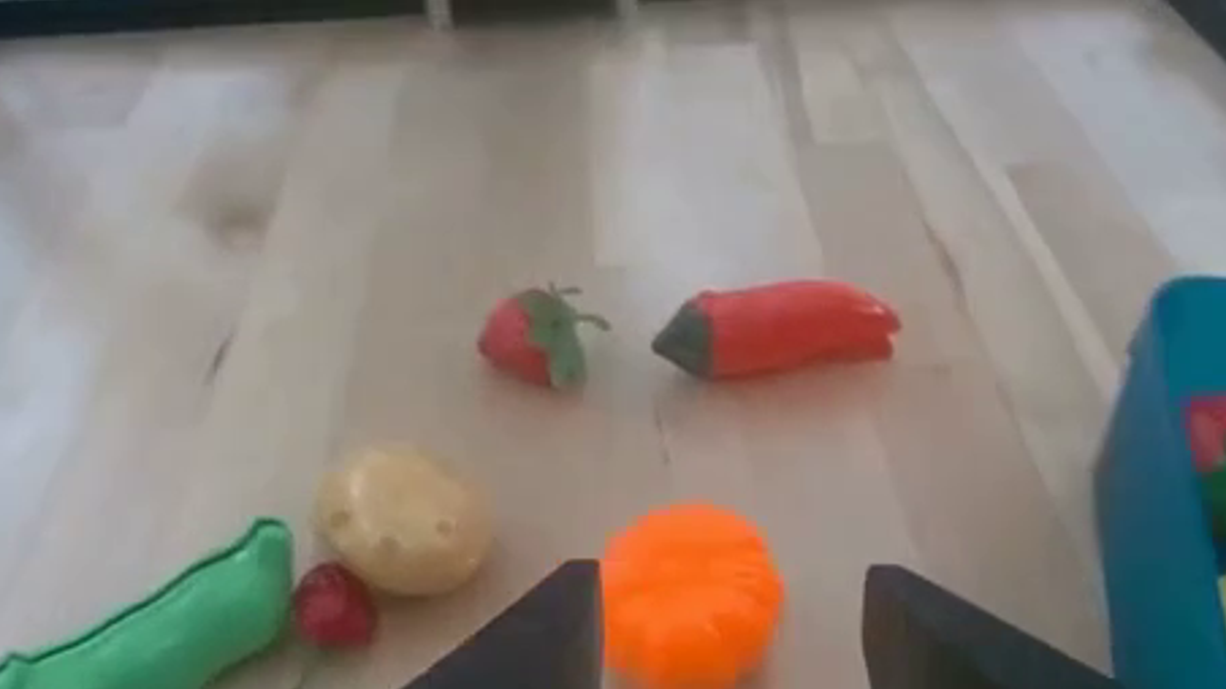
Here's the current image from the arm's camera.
- Measuring each object's horizontal distance from the right edge of the image, which is farther, the potato or the chili at x=782, y=326?
= the potato
- Suppose the pea pod gets carried past the chili at x=782, y=326 to its far side. Would it go right or left across the image?
= right
- If you slide a sheet of paper up over the printed photo from its bottom edge, which of the pea pod or the chili at x=782, y=326 gets hidden first?
= the pea pod
- Were the pea pod and the potato swapped, would the camera then see the potato to the right or left of the pea pod?
= left
